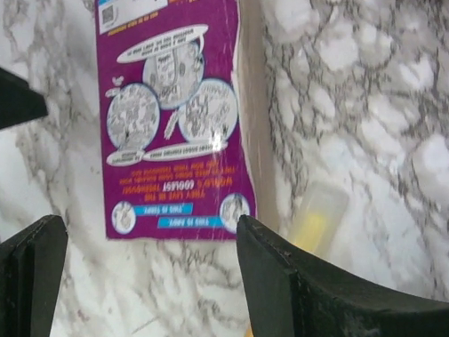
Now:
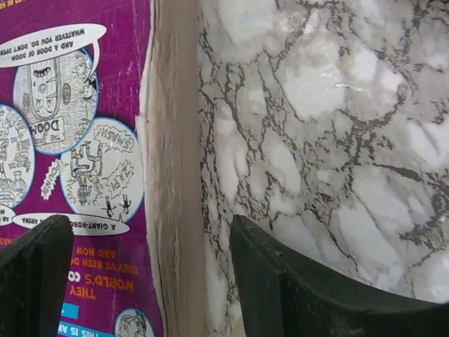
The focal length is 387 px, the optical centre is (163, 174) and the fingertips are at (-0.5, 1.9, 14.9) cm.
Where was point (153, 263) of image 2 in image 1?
[247, 161]
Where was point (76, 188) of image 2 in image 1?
[189, 127]
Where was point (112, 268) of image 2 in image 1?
[216, 172]
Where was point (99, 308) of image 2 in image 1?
[207, 201]
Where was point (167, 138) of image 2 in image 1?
[250, 85]
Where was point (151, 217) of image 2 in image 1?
[244, 130]
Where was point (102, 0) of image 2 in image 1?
[205, 11]
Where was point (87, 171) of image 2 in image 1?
[197, 114]
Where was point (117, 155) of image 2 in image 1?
[218, 100]
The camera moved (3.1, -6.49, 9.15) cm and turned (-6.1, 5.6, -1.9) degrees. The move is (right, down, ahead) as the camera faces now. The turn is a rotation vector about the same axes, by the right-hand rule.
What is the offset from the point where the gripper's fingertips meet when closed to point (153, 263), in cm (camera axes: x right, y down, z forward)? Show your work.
Match in image 1: (247, 161)
Lens distortion: small
Corrected for the turn = (247, 161) rotated by (6.1, -5.6, 1.9) degrees = (210, 122)
Parallax in y = 122 − 263 = -141 px
Pixels from centre = 122 − 174 = -52 px
Depth = (focal length × move down − pixels from centre × move ahead) / parallax = (387 × (-6.49) − (-52) × 9.15) / (-141) = (-2511.63 − (-475.8)) / (-141) = -2035.83 / (-141) = 14.4 cm
Right of the camera = (x − centre x) × depth / focal length = (153 − 163) × 14.4 / 387 = -0.4 cm
Down from the camera = (y − centre y) × depth / focal length = (263 − 174) × 14.4 / 387 = 3.3 cm
From the fingertips = (right, down, depth) − fingertips = (-0.4, 3.3, 14.4) − (-0.5, 1.9, 14.9) = (0.1, 1.4, -0.5) cm
Is that point where the fingertips would close? yes
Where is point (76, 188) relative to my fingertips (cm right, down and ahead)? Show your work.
Match in image 1: (189, 127)
Lens distortion: small
Corrected for the turn = (189, 127) rotated by (6.1, -5.6, 1.9) degrees = (153, 85)
Parallax in y = 85 − 188 = -103 px
Pixels from centre = 85 − 174 = -89 px
Depth = (focal length × move down − pixels from centre × move ahead) / parallax = (387 × (-6.49) − (-89) × 9.15) / (-103) = (-2511.63 − (-814.35)) / (-103) = -1697.28 / (-103) = 16.5 cm
Right of the camera = (x − centre x) × depth / focal length = (76 − 163) × 16.5 / 387 = -3.7 cm
Down from the camera = (y − centre y) × depth / focal length = (188 − 174) × 16.5 / 387 = 0.6 cm
From the fingertips = (right, down, depth) − fingertips = (-3.7, 0.6, 16.5) − (-0.5, 1.9, 14.9) = (-3.2, -1.3, 1.6) cm
Is that point where the fingertips would close? no
